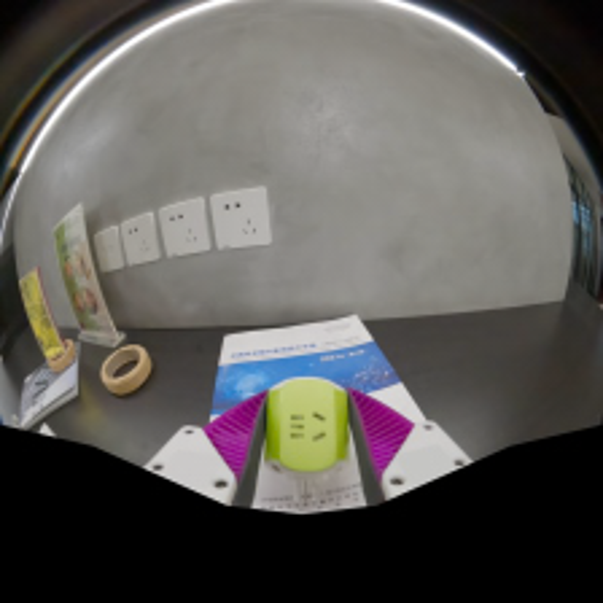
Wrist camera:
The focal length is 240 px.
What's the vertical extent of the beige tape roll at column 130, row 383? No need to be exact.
1 inch.
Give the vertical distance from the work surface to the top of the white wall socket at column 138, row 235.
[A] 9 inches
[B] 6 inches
A
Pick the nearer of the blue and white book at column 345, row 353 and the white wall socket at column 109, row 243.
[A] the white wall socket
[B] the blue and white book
B
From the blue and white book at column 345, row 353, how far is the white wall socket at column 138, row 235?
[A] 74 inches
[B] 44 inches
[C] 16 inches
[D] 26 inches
C
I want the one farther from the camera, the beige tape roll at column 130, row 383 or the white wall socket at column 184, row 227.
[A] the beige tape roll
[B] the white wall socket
B
